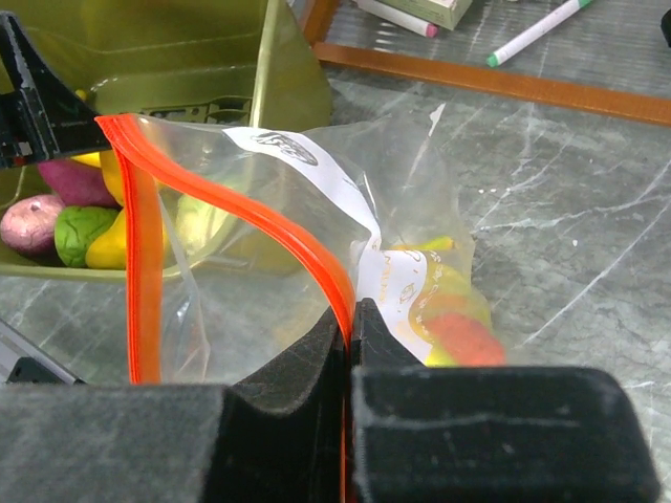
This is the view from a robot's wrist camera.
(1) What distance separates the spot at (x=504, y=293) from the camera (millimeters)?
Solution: 388 millimeters.
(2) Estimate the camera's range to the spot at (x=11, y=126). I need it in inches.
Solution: 13.4 inches.
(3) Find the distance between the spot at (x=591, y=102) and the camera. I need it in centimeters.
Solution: 37.3 centimeters.
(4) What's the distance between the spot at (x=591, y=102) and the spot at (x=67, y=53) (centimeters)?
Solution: 55.3 centimeters.
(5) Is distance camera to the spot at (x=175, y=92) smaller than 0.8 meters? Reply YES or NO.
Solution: YES.
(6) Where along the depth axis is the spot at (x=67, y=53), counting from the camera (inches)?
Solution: 20.9 inches.
